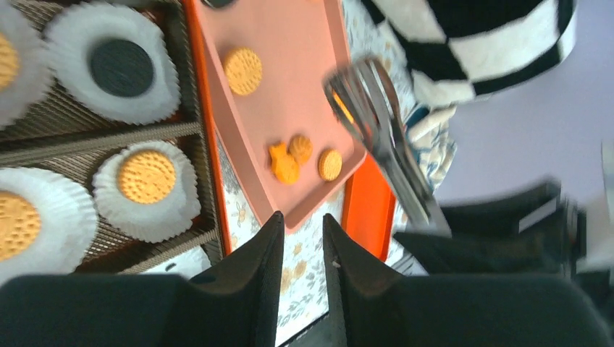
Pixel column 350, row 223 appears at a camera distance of 0.60 m.
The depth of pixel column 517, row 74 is 0.60 m.
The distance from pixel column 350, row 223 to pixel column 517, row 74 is 0.44 m.
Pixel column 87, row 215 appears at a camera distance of 0.24 m.
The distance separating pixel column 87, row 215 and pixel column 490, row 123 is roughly 0.83 m.
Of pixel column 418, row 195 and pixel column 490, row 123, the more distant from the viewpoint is pixel column 490, row 123.
